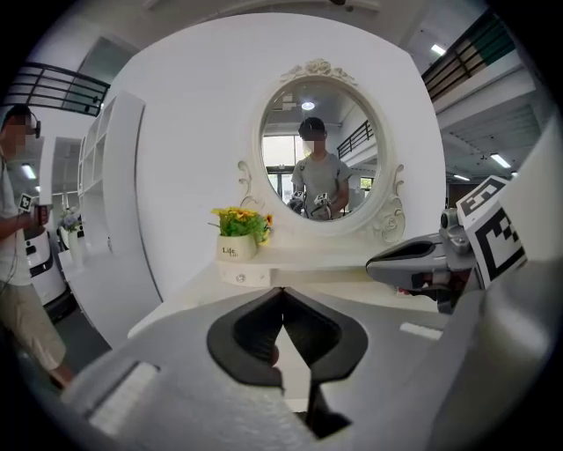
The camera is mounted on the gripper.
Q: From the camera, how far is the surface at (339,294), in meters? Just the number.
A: 0.346
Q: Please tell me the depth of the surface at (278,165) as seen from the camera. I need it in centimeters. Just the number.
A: 46.5
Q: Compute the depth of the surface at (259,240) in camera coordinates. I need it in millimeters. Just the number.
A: 410
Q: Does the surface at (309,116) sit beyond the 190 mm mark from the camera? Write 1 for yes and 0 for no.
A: 1
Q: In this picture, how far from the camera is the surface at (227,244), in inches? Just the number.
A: 14.5
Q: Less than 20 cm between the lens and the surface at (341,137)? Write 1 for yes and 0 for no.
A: 0
